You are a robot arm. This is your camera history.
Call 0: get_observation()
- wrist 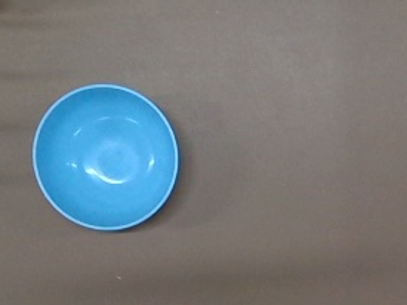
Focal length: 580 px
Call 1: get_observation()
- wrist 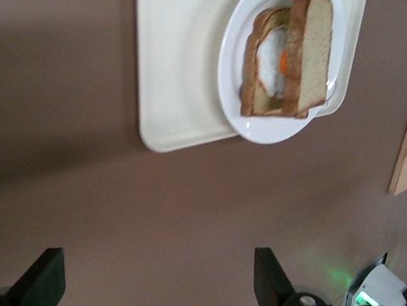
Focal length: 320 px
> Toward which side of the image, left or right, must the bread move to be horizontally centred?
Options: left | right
left
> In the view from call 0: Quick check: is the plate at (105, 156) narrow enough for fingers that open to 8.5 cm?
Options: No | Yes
No
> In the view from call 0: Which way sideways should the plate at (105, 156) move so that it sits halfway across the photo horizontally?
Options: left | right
right
